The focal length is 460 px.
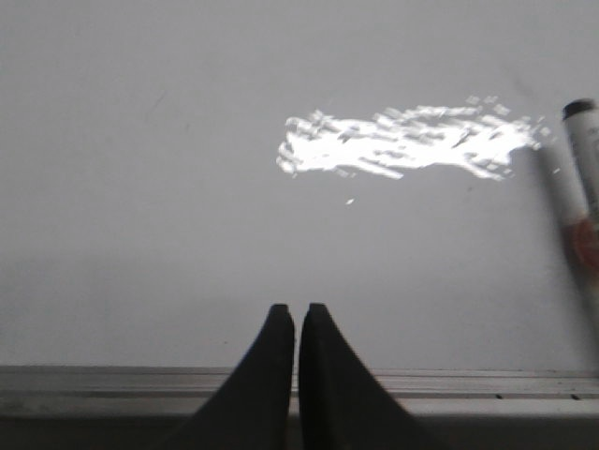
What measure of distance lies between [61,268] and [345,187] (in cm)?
13.2

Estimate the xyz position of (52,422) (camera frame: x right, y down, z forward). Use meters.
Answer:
(-0.094, 0.082, 0.177)

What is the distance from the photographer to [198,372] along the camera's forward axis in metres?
0.192

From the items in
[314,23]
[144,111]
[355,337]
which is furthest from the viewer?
[314,23]

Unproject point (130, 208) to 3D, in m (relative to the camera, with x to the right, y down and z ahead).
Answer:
(-0.077, 0.001, 0.211)

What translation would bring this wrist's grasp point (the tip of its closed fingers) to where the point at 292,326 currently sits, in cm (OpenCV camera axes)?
(-0.1, -0.7, -1.6)

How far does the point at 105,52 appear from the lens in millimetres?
234

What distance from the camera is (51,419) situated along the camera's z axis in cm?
17.7

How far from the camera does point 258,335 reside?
3.76 inches

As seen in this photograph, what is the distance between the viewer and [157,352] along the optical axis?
0.636 feet

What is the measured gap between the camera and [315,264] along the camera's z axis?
0.685 feet

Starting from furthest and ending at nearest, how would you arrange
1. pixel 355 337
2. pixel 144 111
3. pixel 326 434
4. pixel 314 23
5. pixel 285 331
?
1. pixel 314 23
2. pixel 144 111
3. pixel 355 337
4. pixel 285 331
5. pixel 326 434

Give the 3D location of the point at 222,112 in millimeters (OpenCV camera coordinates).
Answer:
(-38, -47, 228)

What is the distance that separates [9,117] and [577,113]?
264 millimetres

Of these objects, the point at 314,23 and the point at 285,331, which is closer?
the point at 285,331

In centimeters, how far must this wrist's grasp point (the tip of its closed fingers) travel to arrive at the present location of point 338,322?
8.9

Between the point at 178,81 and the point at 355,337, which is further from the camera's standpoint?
the point at 178,81

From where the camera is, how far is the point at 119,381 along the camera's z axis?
0.616 feet

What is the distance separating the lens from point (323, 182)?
0.726 ft

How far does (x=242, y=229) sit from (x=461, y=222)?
103 millimetres

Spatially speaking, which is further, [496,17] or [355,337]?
[496,17]

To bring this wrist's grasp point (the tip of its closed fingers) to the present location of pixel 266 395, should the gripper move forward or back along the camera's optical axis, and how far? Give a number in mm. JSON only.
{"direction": "back", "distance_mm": 42}

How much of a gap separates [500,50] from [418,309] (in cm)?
14.8

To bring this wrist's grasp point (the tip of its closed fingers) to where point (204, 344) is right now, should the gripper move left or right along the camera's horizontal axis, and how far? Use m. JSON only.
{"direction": "left", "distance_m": 0.040}

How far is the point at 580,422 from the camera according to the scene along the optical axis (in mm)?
191

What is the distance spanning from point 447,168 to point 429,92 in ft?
0.139

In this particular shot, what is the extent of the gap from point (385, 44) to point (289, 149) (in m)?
0.080
